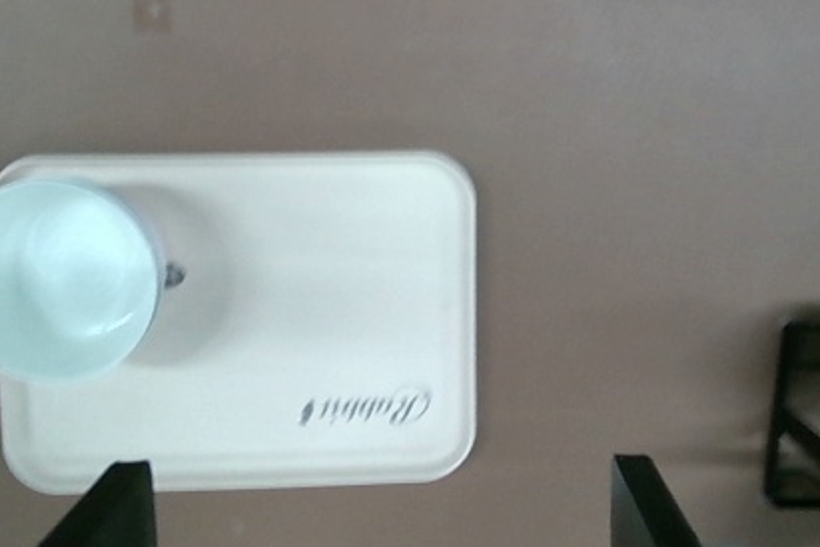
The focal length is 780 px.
Question: Quick one: fingertip distance to the upright pale cup at (x=50, y=280)? Give it in mm.
Answer: 393mm

